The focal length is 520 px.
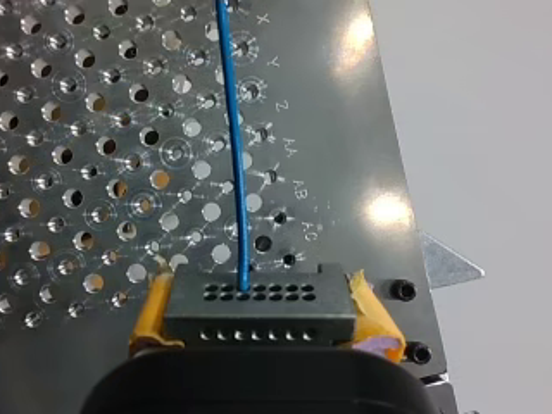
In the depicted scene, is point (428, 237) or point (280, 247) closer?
point (280, 247)

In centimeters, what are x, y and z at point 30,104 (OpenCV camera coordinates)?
(-11.1, -4.6, 23.2)

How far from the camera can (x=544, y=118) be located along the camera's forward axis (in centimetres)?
27.1

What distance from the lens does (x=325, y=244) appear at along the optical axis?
0.243 meters

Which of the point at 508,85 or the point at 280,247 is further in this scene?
the point at 508,85

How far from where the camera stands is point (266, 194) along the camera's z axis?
0.790ft

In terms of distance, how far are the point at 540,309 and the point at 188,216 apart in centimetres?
18.4

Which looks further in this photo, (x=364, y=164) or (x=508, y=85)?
(x=508, y=85)

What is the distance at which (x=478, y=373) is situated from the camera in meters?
0.268

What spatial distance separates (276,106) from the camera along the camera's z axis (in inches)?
9.52

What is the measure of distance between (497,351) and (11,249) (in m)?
0.242

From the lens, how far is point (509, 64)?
0.877ft

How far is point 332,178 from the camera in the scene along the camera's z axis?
0.800 ft

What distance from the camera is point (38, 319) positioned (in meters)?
0.231

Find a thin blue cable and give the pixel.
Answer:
(237, 149)

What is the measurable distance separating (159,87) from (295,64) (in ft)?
0.208

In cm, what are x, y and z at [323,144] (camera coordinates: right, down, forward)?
(2.2, -2.9, 24.3)
